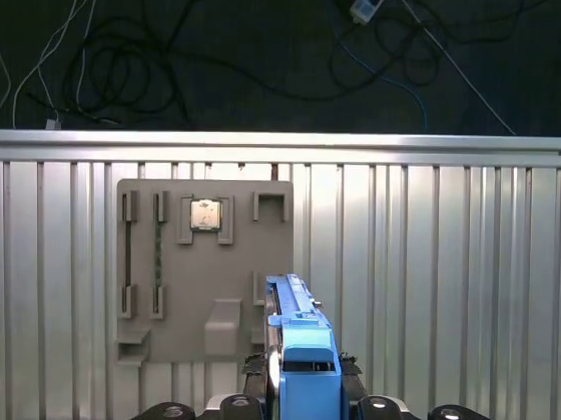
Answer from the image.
- need distance the grey fixture plate at (204, 270) to the disk at (302, 345)
A: 55.8 cm B: 33.9 cm C: 20.6 cm
- B
- What's the z-distance of the disk at (302, 345) from the camera?
A: 44.4 cm B: 24.6 cm C: 7.6 cm D: 13.7 cm
- D
- Do you think point (302, 108) or the ribbed metal table at (430, 281) is closer to the camera?
A: point (302, 108) B: the ribbed metal table at (430, 281)
- B
- depth from camera for the grey fixture plate at (204, 270)
A: 46.1 cm B: 97.6 cm
- A
- depth check: point (170, 289) beyond point (7, 9)?
A: Yes B: No
- B
- Point (429, 3) is how far from the camera?
A: 15.8 cm B: 65.7 cm C: 32.2 cm D: 133.8 cm
- D
